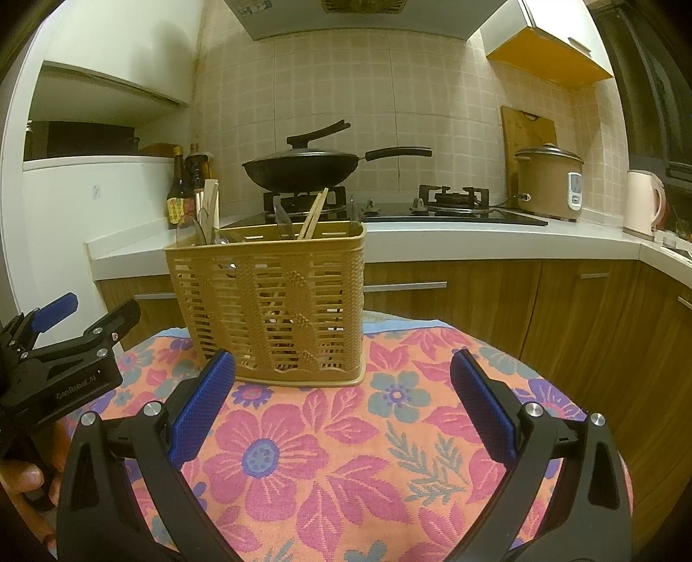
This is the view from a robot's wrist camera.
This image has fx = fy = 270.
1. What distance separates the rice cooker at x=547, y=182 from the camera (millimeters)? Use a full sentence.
Measured from the camera, the rice cooker at x=547, y=182 is 620 millimeters away.
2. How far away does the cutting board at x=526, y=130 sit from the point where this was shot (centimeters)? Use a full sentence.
The range from the camera to the cutting board at x=526, y=130 is 79.6 centimeters.
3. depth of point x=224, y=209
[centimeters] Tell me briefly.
The range from the camera to point x=224, y=209 is 95.6 centimeters.
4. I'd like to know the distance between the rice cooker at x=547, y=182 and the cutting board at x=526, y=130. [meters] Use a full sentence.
The distance separating the rice cooker at x=547, y=182 and the cutting board at x=526, y=130 is roughly 0.392 meters.
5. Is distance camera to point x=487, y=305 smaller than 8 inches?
No
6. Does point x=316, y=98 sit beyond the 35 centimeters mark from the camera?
Yes
